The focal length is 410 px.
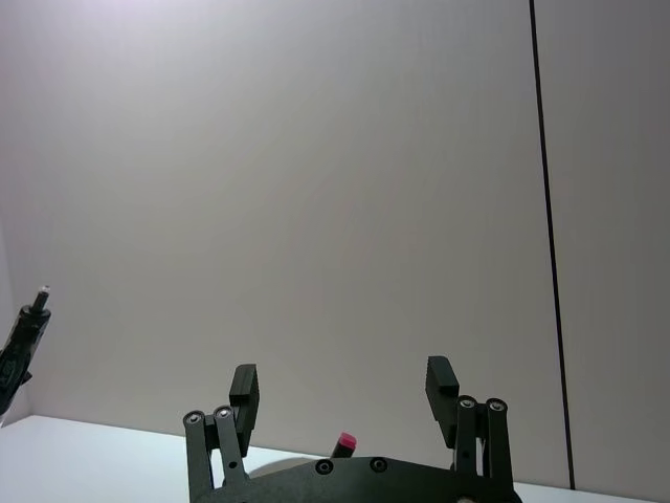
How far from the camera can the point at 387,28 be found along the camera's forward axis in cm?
46.4

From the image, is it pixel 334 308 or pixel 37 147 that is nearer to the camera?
pixel 334 308

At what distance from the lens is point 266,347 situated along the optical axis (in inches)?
23.10

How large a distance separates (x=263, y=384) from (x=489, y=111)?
1.510 feet

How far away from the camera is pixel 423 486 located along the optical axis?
9.6cm

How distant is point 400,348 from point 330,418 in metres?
0.148

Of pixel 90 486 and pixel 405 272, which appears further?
pixel 90 486

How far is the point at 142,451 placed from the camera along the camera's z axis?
0.625m

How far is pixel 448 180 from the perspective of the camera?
0.458 meters

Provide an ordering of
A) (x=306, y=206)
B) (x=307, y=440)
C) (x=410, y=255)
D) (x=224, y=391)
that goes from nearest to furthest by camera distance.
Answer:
(x=410, y=255)
(x=306, y=206)
(x=307, y=440)
(x=224, y=391)

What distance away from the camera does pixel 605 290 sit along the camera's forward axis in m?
0.406

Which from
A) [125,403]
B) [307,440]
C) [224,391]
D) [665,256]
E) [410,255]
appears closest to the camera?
[665,256]

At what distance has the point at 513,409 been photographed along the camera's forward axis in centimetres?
45.8

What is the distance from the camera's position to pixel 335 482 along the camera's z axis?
3.85 inches

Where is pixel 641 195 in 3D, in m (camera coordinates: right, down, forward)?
(0.290, -0.053, 0.383)

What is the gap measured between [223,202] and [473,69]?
0.360 meters

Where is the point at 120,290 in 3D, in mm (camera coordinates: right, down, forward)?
(-350, 64, 680)

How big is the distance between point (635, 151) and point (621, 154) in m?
0.011

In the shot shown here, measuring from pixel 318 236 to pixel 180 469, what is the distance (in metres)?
0.377

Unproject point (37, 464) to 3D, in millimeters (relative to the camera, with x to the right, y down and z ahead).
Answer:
(-445, 320, 616)

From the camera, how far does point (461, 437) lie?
13.2 centimetres

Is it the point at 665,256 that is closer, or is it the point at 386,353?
the point at 665,256

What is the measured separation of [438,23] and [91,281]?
0.661 m
